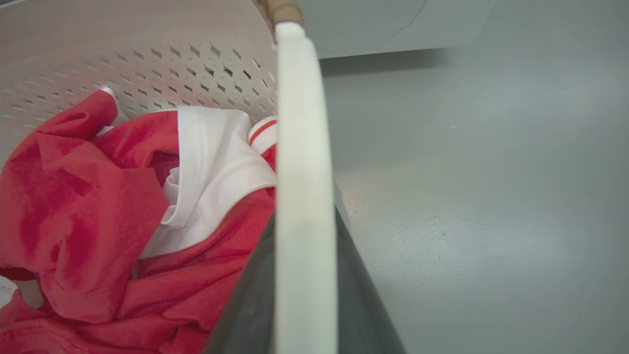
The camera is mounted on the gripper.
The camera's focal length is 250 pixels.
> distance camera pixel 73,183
~14.7 centimeters
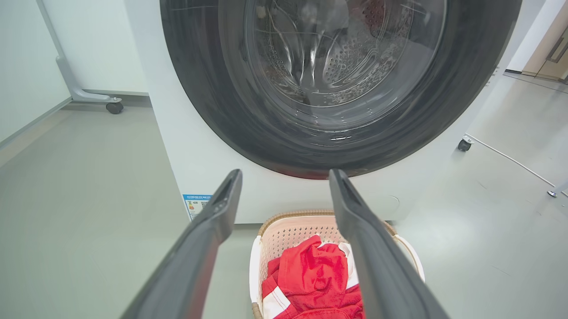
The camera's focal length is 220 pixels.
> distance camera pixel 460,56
~33.0 centimeters
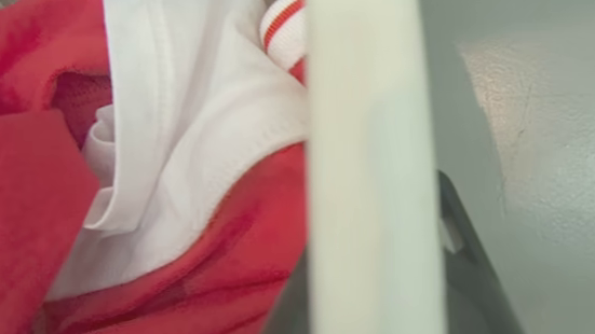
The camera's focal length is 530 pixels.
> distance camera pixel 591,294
~17.8 centimeters
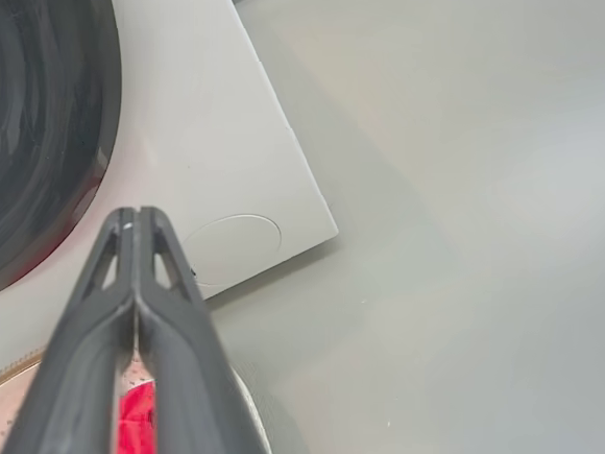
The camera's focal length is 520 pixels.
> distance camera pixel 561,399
~47.5 centimeters
